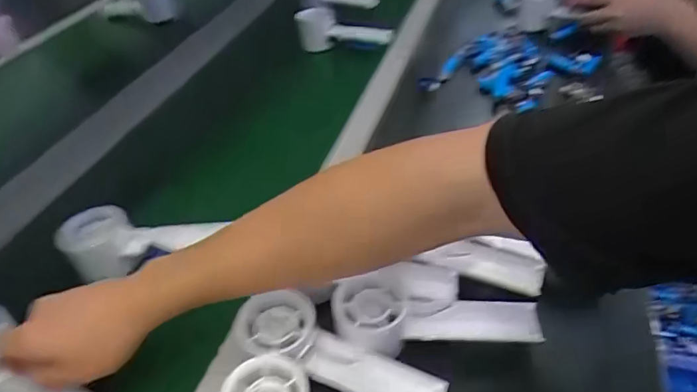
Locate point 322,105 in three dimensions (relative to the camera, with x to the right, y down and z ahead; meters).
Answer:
(-0.061, -0.212, 1.107)

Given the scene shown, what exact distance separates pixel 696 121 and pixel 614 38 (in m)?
0.530

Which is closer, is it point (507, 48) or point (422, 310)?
point (422, 310)

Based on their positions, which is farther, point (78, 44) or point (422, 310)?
point (78, 44)

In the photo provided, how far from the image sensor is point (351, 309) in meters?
0.366

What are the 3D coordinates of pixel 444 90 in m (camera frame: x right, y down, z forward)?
(0.135, -0.149, 0.675)

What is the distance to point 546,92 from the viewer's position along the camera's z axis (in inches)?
26.13

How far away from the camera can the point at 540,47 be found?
0.714 m

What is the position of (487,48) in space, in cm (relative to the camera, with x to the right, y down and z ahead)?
(21.2, -22.5, 73.0)

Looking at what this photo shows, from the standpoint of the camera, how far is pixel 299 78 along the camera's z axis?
97.2cm

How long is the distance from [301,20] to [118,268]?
494mm

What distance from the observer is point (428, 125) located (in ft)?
2.328

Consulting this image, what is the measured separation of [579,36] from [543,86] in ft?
0.317

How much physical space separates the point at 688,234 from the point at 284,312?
0.862 ft

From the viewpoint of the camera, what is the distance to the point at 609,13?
2.190 ft

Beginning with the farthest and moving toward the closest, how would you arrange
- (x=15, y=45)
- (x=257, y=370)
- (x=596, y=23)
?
(x=15, y=45)
(x=596, y=23)
(x=257, y=370)

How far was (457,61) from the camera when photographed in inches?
27.96

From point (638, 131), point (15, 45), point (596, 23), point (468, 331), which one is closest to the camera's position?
point (638, 131)

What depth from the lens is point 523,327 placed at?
36.3 centimetres

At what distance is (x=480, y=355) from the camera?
1.246 feet

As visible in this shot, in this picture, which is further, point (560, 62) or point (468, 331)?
point (560, 62)

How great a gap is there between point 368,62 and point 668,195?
0.685m

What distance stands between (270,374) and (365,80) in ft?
2.434
